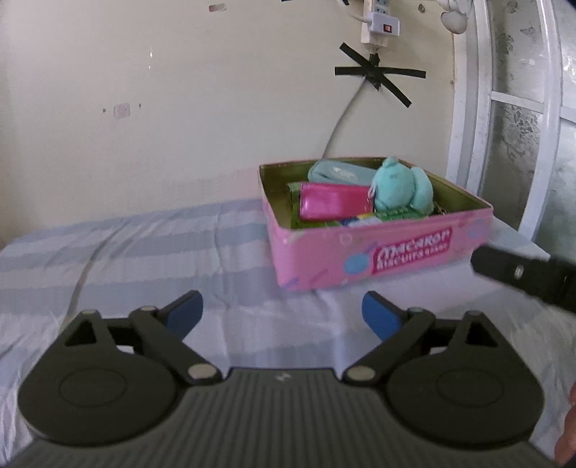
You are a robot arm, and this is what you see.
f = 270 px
Query: How far away does the point at [251, 289] sit from the point where this was shot?
Result: 28.9 centimetres.
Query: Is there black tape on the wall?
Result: Yes, black strips of tape are stuck to the wall.
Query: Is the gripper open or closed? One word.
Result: Open
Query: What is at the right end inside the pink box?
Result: A teal plush toy
Query: Need depth of the point at [313, 77] from the camera.
Result: 46.1 centimetres.
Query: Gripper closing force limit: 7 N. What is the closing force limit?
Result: The closing force limit is 7 N.
Query: Is the pale blue striped sheet @ [151, 248] further away from the camera than the point at [511, 318]? Return a boolean.
Result: True
